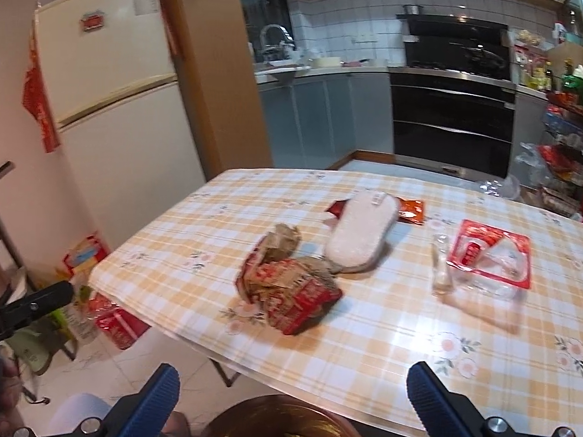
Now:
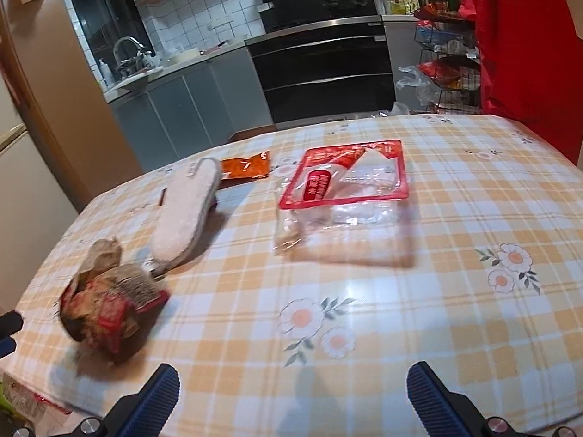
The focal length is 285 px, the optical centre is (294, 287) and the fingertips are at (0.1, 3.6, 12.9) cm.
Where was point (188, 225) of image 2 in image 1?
[369, 245]
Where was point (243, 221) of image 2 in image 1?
[405, 257]
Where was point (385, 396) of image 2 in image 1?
[487, 407]
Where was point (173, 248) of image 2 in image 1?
[352, 259]
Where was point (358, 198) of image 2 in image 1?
[497, 276]
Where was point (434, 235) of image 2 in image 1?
[533, 317]
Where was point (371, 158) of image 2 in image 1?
[504, 243]
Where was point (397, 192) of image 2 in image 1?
[523, 283]
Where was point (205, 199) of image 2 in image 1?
[385, 229]
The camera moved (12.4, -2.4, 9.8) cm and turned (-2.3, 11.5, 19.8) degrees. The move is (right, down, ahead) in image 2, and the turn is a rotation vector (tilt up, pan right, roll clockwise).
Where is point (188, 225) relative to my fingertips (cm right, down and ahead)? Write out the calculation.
Same point in image 1: (369, 245)
Lens distortion: too large to triangulate
Depth ≈ 31.4 cm
Right of the camera ≈ -12.5 cm
Down from the camera ≈ -7.3 cm
Offset = (right, down, depth) - fingertips = (-12.5, -7.3, 31.4) - (0.1, 3.6, 12.9) = (-12.6, -10.9, 18.5) cm
Between the fingers? no
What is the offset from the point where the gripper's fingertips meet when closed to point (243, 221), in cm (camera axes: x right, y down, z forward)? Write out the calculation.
Same point in image 1: (405, 257)
Lens distortion: too large to triangulate
Depth ≈ 34.7 cm
Right of the camera ≈ -6.4 cm
Down from the camera ≈ -8.2 cm
Offset = (right, down, depth) - fingertips = (-6.4, -8.2, 34.7) - (0.1, 3.6, 12.9) = (-6.5, -11.8, 21.8) cm
Between the fingers? no
